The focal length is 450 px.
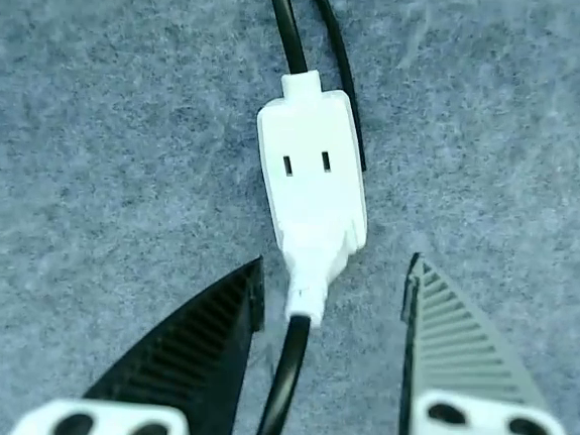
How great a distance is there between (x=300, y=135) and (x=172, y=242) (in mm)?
73

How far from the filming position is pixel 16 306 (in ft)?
0.588

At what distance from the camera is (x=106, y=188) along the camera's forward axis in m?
0.162

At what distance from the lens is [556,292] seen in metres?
0.177

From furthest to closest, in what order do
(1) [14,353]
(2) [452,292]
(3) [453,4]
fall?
1. (1) [14,353]
2. (3) [453,4]
3. (2) [452,292]

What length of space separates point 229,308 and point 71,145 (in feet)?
0.298

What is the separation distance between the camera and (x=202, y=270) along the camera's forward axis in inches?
6.82

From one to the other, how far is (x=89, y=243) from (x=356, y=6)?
0.125m

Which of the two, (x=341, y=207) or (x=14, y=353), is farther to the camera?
(x=14, y=353)

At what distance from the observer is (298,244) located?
0.407 ft

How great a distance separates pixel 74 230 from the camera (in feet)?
0.550

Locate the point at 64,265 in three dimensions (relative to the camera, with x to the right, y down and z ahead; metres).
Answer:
(-0.085, 0.018, 0.173)

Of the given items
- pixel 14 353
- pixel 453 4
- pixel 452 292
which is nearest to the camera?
pixel 452 292

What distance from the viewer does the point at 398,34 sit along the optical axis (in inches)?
5.72

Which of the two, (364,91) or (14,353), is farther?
(14,353)

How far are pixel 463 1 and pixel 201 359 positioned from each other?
0.427 feet

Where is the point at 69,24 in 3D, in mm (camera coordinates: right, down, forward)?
(-70, -61, 145)

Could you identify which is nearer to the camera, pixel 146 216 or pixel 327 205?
pixel 327 205

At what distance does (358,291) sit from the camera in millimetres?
176

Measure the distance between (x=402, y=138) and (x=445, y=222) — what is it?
0.036 m

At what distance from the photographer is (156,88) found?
151 mm

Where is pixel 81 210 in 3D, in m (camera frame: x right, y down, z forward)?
(-0.075, -0.003, 0.165)
